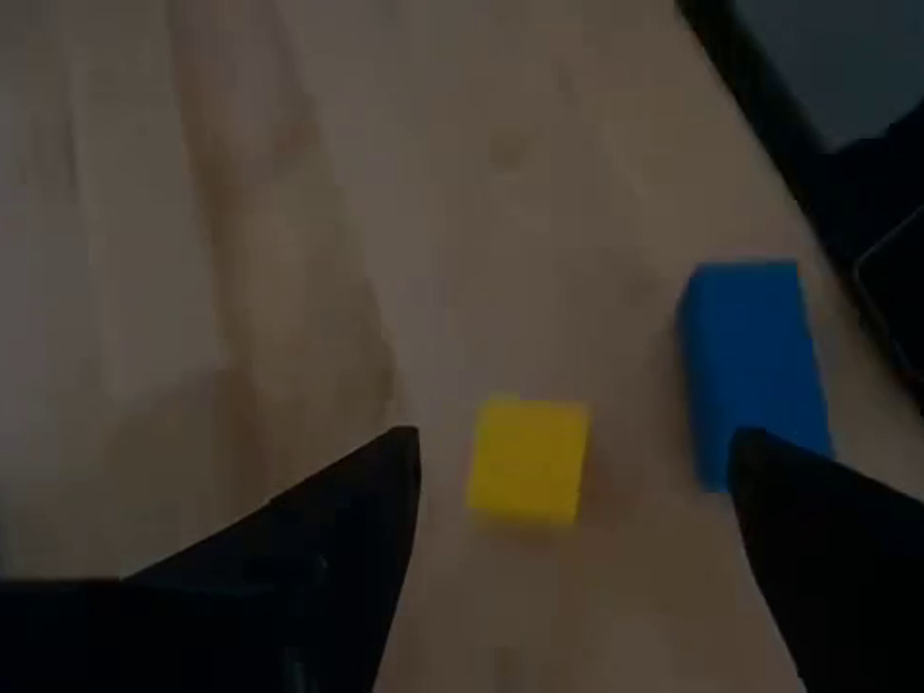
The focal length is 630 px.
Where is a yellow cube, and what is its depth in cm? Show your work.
Pixel: (530, 462)
Endpoints: (519, 523), (536, 401)
Apparent size = sqrt((536 - 519)^2 + (523 - 401)^2) = 123 px
Actual size ≈ 3.2 cm
Distance = focal length * actual size / apparent size = 630 * 3.2 / 123 = 16.4 cm
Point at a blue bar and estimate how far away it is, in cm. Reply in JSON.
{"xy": [751, 366], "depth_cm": 16.9}
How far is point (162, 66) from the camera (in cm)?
25.4
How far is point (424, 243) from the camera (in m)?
0.219
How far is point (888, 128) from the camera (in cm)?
22.5
